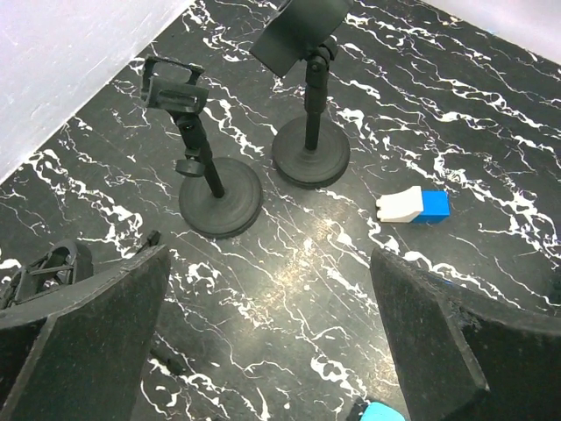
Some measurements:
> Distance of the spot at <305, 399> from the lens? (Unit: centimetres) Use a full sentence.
Seen from the camera, the spot at <305, 399> lies at a depth of 39.2 cm.
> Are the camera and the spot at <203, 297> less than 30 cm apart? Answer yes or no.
No
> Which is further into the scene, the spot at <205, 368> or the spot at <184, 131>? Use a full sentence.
Of the two, the spot at <205, 368> and the spot at <184, 131>, the farther is the spot at <205, 368>.
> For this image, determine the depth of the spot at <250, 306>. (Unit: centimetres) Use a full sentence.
The spot at <250, 306> appears at a camera distance of 42.9 cm.
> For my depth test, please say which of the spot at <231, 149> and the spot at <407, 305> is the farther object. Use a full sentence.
Of the two, the spot at <231, 149> and the spot at <407, 305>, the farther is the spot at <231, 149>.
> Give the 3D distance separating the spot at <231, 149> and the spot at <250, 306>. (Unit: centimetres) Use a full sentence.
The direct distance between the spot at <231, 149> and the spot at <250, 306> works out to 22.4 cm.
